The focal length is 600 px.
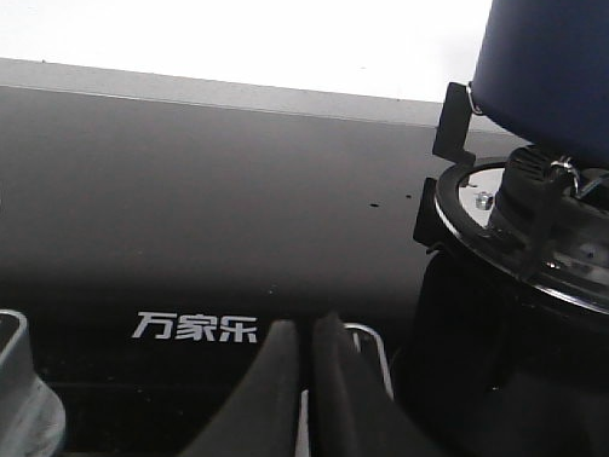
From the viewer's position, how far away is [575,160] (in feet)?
0.885

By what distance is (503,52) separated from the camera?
0.291 meters

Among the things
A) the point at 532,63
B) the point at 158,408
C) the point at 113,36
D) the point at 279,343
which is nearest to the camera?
the point at 279,343

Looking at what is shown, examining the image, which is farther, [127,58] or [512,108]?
[127,58]

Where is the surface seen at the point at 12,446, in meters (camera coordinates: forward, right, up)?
(0.166, -0.078, -0.058)

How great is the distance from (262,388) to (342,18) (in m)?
0.493

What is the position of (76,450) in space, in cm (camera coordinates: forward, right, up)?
(18.4, -6.8, -6.6)

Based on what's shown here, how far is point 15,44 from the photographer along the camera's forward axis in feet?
1.713

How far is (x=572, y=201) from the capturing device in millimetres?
275

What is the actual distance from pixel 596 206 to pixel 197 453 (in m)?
0.258

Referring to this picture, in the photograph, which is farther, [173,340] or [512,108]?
[512,108]

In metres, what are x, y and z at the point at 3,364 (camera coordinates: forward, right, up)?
(0.161, -0.079, -0.035)

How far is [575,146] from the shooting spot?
26.5 cm

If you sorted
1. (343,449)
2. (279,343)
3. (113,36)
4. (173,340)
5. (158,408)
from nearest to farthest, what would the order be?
(343,449)
(279,343)
(158,408)
(173,340)
(113,36)

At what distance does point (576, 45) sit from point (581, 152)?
0.047m

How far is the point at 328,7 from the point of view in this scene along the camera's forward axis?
525mm

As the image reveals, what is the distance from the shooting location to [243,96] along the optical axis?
514 millimetres

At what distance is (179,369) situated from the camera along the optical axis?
0.710 feet

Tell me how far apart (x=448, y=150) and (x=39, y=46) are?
372 millimetres

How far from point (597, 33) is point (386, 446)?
0.751 ft

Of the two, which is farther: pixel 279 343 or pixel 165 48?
pixel 165 48

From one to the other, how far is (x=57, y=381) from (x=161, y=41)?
0.393 meters

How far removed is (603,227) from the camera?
0.274 metres
